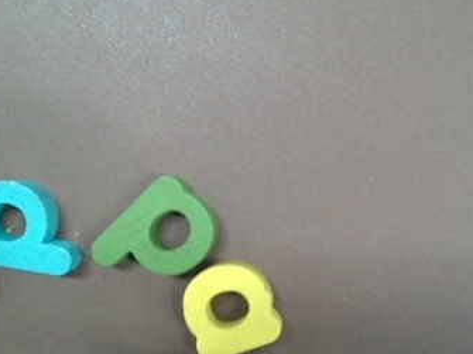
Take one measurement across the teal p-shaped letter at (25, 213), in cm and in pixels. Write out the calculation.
Actual span ≈ 2.5 cm
Edges: (18, 270), (30, 180)
Apparent span = sqrt((30 - 18)^2 + (270 - 180)^2) = 91 px
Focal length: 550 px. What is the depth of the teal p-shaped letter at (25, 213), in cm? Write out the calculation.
Distance = focal length * actual span / apparent span = 550 * 2.5 / 91 = 15.1 cm
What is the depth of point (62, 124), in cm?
15.7
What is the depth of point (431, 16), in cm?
15.0
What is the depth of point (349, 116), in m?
0.153
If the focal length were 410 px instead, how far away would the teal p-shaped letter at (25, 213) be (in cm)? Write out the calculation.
Distance = focal length * actual span / apparent span = 410 * 2.5 / 91 = 11.3 cm
